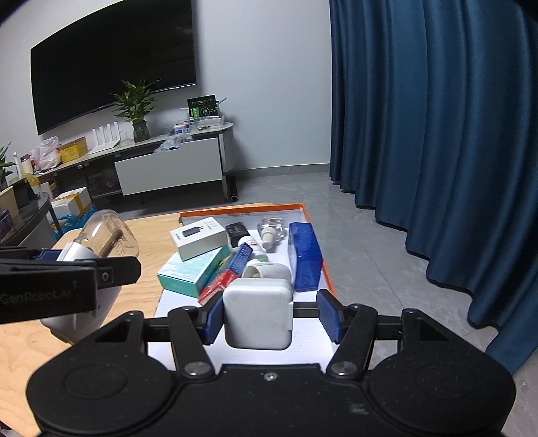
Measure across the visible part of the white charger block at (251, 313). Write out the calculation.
True size: about 3.4 cm
Endpoints: (224, 313), (293, 315)
Apparent size = sqrt((293 - 224)^2 + (315 - 313)^2) = 69 px
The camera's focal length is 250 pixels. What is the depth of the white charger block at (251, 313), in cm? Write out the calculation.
Distance = focal length * true size / apparent size = 250 * 3.4 / 69 = 12.3 cm
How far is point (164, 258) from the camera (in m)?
0.402
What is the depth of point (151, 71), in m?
1.198
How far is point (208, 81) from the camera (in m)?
1.376
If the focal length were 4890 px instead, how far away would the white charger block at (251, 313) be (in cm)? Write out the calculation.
Distance = focal length * true size / apparent size = 4890 * 3.4 / 69 = 241.0 cm
